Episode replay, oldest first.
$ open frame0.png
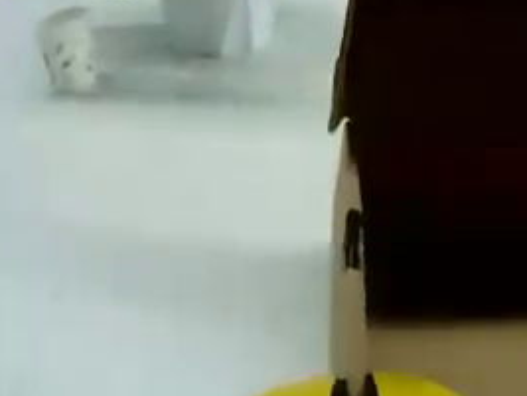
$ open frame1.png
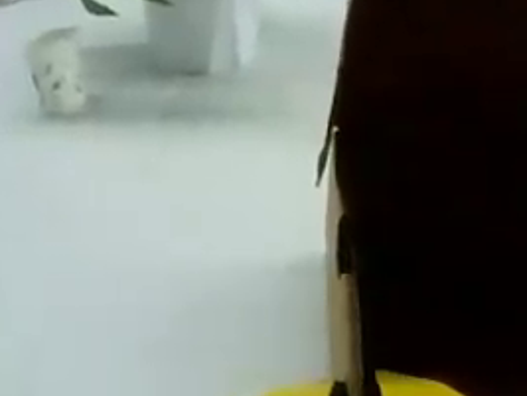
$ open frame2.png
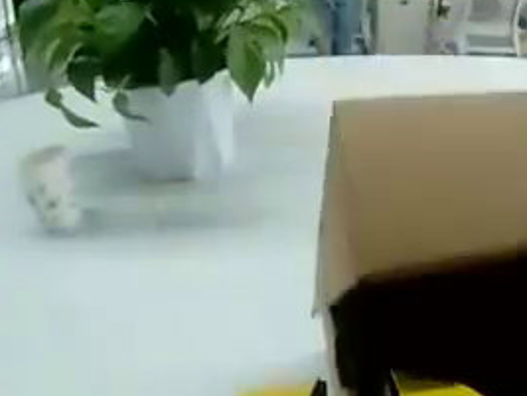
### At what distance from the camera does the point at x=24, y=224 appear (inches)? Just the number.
18.9

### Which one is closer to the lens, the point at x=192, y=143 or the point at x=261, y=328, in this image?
point at x=261, y=328

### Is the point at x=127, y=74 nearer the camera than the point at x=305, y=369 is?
No.

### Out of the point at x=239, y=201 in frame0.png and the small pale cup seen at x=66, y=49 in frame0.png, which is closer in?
point at x=239, y=201 in frame0.png

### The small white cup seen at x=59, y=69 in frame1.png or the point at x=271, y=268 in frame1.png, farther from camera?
small white cup seen at x=59, y=69 in frame1.png

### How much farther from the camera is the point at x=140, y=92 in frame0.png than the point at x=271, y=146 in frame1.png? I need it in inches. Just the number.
2.4

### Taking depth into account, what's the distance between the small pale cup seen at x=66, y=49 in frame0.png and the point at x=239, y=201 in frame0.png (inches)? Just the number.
10.7

